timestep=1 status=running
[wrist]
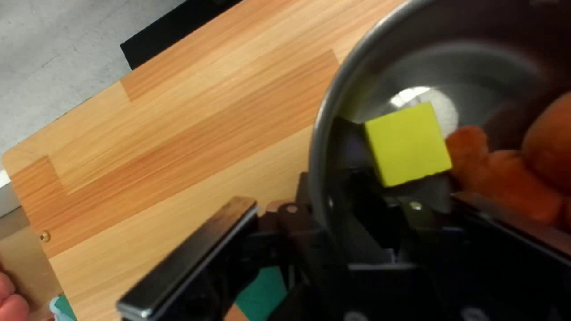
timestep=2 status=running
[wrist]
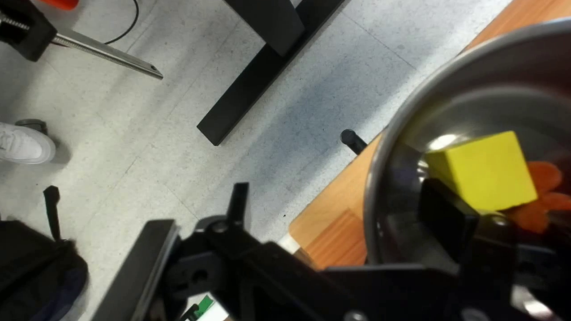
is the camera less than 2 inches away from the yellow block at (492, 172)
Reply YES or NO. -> NO.
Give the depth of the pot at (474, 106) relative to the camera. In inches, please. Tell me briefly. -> The camera is separated from the pot at (474, 106) by 5.9 inches.
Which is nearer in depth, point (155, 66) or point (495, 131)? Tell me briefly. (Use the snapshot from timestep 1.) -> In the depth comparison of point (155, 66) and point (495, 131), the closer one is point (495, 131).
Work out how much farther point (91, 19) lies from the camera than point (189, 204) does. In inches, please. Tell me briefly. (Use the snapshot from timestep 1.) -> The additional distance from the camera to point (91, 19), beyond point (189, 204), is 24.0 inches.
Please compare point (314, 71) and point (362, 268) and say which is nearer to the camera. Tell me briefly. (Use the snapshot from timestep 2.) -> For point (314, 71) versus point (362, 268), closer to the camera is point (362, 268).
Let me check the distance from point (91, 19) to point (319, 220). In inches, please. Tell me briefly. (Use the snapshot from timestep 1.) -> Measured point to point, point (91, 19) and point (319, 220) are 36.5 inches apart.
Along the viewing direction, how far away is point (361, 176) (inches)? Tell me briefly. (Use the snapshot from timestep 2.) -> Measured from the camera, point (361, 176) is 7.2 inches away.
